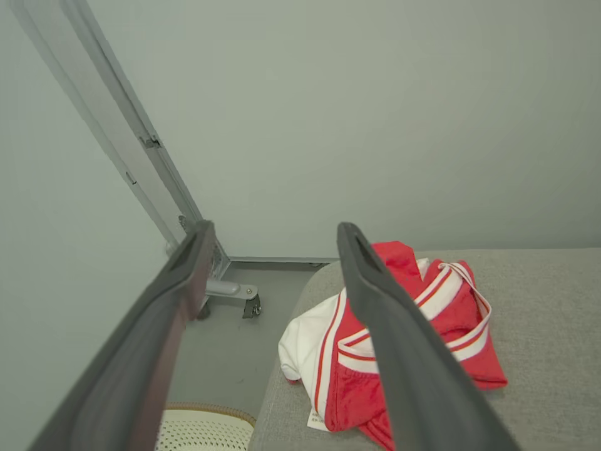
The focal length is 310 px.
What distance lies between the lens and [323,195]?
2.336ft

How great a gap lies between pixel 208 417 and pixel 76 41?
0.788 m

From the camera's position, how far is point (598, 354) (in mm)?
269

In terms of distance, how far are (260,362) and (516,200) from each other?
630 mm

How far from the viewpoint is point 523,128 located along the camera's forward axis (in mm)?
523

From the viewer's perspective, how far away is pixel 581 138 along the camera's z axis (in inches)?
20.03

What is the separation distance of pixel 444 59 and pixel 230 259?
29.68 inches

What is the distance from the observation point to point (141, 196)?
2.363 ft

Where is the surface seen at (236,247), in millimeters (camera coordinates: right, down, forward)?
(-196, 67, 919)

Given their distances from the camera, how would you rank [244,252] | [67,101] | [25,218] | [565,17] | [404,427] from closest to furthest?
[404,427]
[565,17]
[25,218]
[67,101]
[244,252]

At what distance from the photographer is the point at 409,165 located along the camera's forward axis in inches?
24.15

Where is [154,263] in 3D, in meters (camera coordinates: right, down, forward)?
(-0.377, 0.099, 0.758)

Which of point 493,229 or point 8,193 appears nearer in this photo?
point 8,193

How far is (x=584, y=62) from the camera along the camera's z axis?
448 millimetres

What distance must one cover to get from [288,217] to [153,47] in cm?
48.5

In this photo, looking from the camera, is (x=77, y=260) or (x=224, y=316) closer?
(x=77, y=260)

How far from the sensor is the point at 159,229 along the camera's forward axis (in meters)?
0.777

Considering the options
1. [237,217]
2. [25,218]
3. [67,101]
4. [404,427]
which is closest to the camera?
[404,427]

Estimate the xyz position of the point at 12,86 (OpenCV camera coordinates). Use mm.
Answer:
(-501, -242, 454)

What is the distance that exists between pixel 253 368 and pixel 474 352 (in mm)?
559

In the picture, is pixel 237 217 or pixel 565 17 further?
pixel 237 217

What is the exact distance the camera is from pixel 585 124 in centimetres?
49.7

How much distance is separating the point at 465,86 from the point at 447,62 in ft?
0.160
